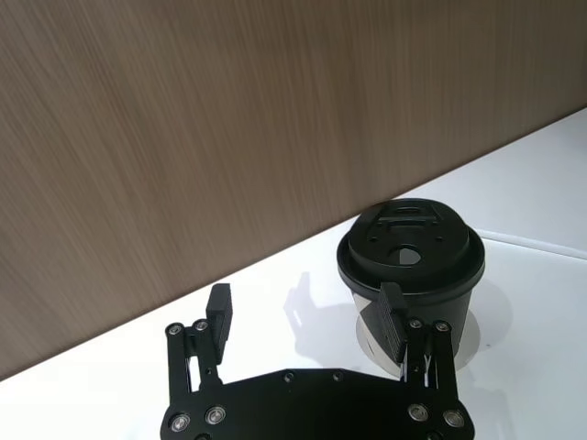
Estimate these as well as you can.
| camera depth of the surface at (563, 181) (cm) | 43.3 |
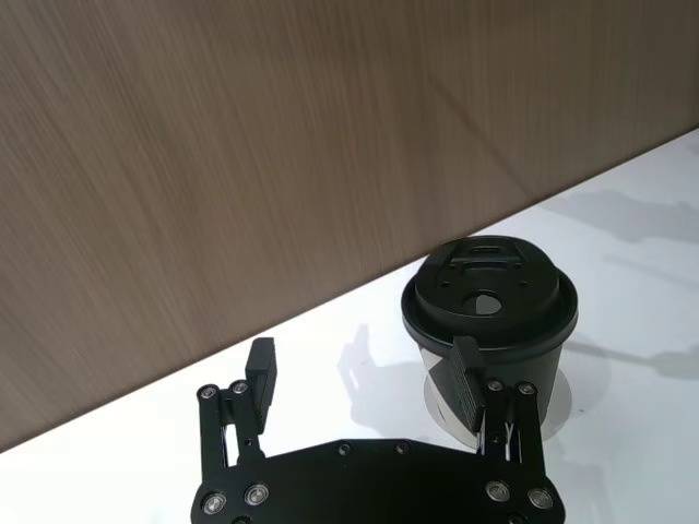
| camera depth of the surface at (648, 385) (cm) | 26.0 |
